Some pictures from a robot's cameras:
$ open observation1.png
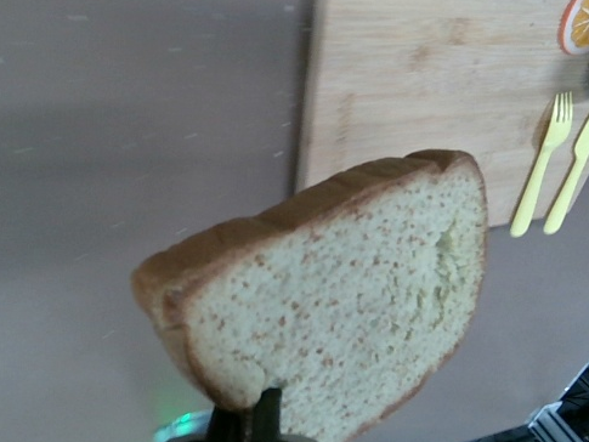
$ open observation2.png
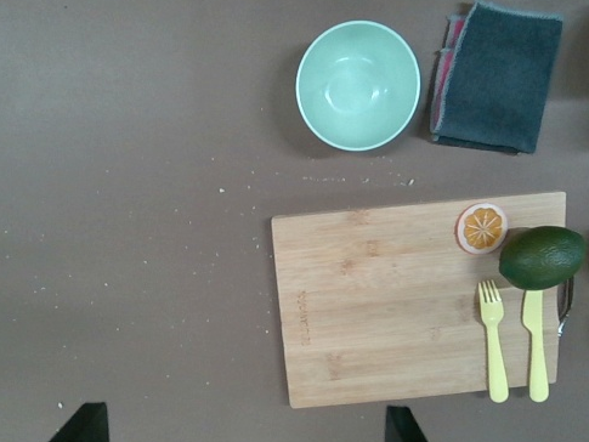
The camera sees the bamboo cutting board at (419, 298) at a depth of 544 millimeters.
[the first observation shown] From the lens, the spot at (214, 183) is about 369 millimeters away.
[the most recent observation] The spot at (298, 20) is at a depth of 502 millimeters.
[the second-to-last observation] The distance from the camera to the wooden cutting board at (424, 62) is 359 millimeters.
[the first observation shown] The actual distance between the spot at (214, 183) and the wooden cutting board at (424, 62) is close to 183 millimeters.
